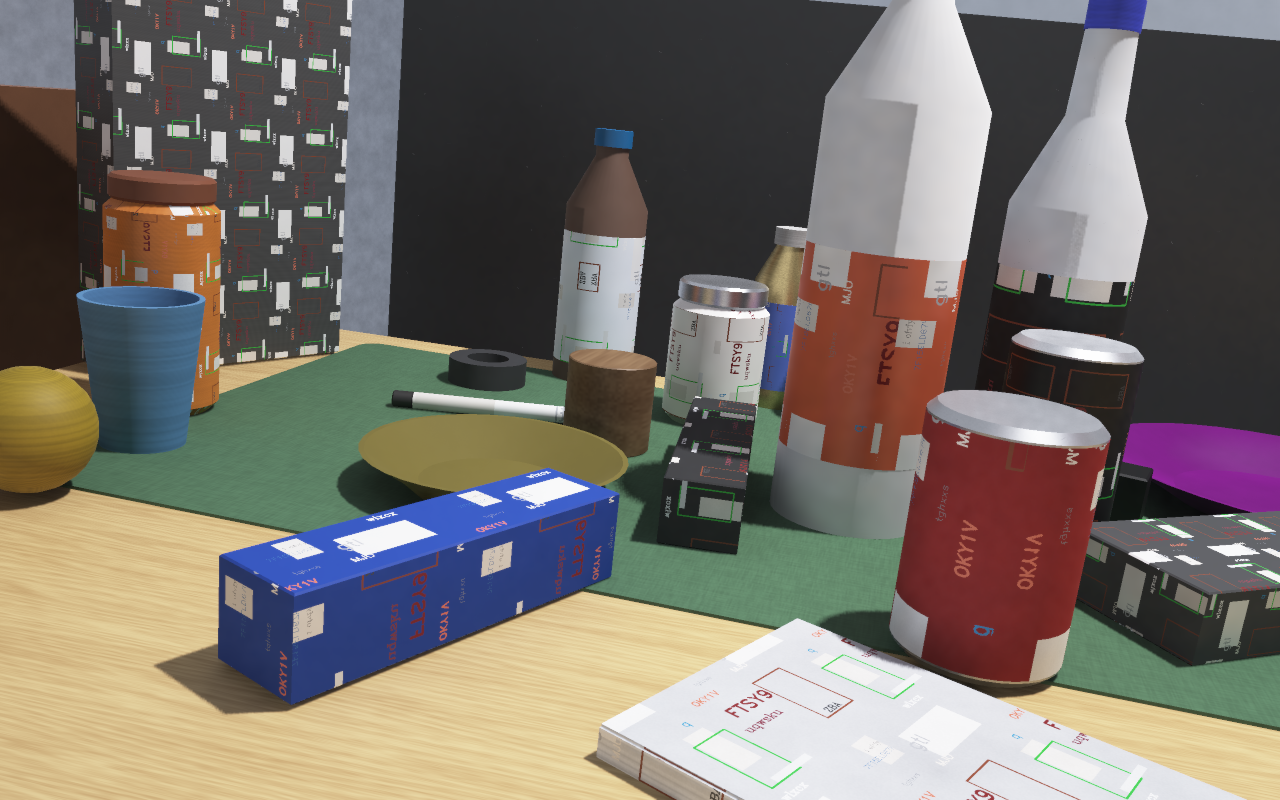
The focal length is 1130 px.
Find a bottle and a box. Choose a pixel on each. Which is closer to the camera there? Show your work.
Bottle: at (601, 255), depth ≈ 87.5 cm
Box: at (708, 477), depth ≈ 57.9 cm
Comparison: 57.9 < 87.5
Answer: box
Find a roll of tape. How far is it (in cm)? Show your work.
Pixel: (487, 370)
Edge pixels: (448, 370), (525, 370)
Size in the image = 525 − 448 = 77 px
Physical size ≈ 5.8 cm
Depth = focal length × physical size / size in the image = 1130 × 5.8 / 77 = 85.1 cm
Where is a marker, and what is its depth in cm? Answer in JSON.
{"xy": [477, 406], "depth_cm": 77.7}
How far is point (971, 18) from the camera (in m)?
1.163
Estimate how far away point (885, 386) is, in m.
0.600
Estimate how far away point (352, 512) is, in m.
0.580
